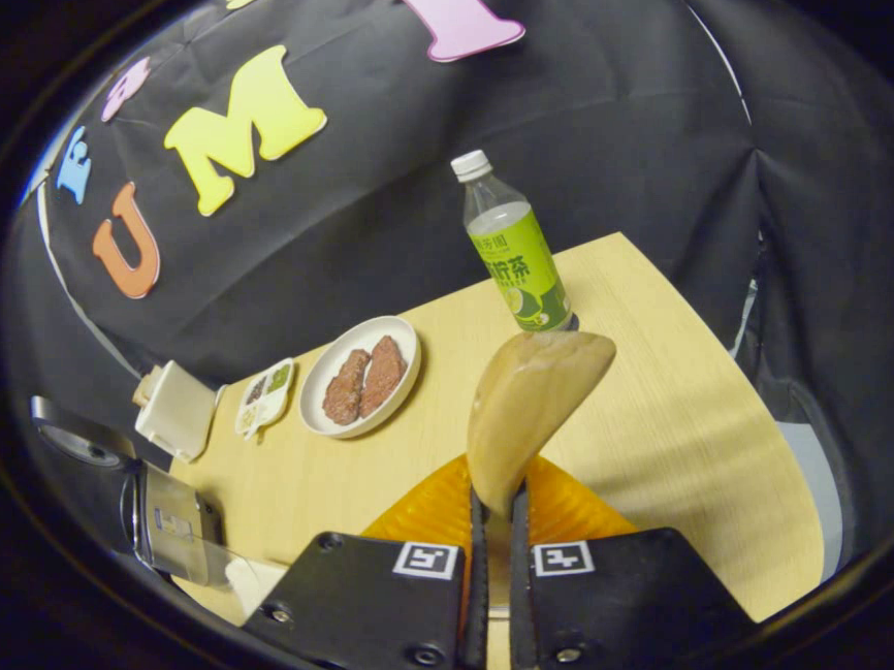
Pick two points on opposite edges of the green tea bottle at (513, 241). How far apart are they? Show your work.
True size ~ 5.7 cm
Edges: (480, 256), (541, 230)
Apparent size = sqrt((541 - 480)**2 + (256 - 230)**2) = 66 px
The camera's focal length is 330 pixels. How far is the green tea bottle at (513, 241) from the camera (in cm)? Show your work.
Depth = focal length * true size / apparent size = 330 * 5.7 / 66 = 28.5 cm
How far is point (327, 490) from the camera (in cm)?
30.1
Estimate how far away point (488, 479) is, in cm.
9.6
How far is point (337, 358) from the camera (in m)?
0.477
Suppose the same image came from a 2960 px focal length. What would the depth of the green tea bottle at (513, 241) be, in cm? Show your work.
Depth = focal length * true size / apparent size = 2960 * 5.7 / 66 = 255.6 cm
